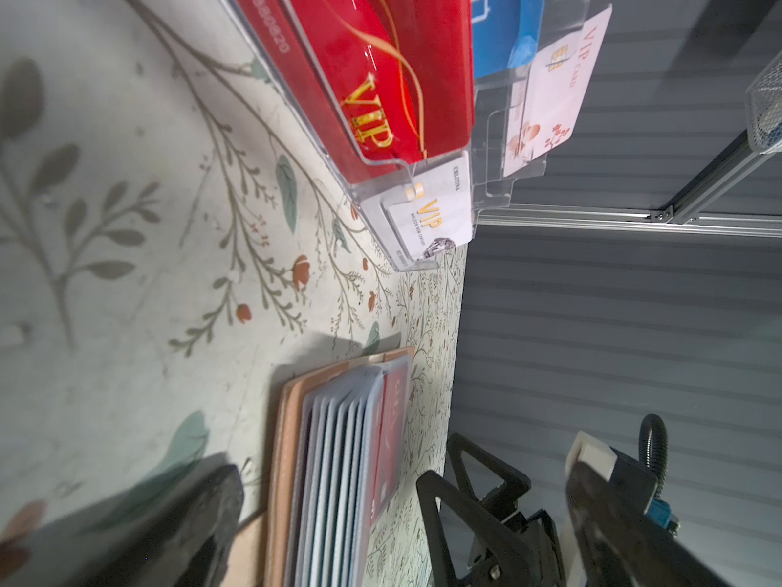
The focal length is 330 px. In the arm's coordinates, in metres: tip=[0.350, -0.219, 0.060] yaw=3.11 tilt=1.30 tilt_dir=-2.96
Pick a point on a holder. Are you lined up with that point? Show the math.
Holder: at (283, 458)
Where the gripper would land if lowered straight down: (278, 457)
Offset right in the image ≈ 0.002 m
Offset up in the image ≈ -0.002 m
Image right, in the arm's axes = (cos(yaw), sin(yaw)) = (cos(3.11), sin(3.11)) = (-1.000, 0.032)
Image up, in the arm's axes = (-sin(yaw), cos(yaw)) = (-0.032, -1.000)
Move = offset right · image right + offset up · image up = 0.002 · (-1.000, 0.032) + (-0.002) · (-0.032, -1.000) = (-0.002, 0.002) m
New position = tip + move = (0.350, -0.219) + (-0.002, 0.002) = (0.348, -0.217) m
Distance to move = √((-0.002)² + 0.002²) = 0.003 m
Lined up (within 0.02 m)? 0.003 < 0.02, so yes
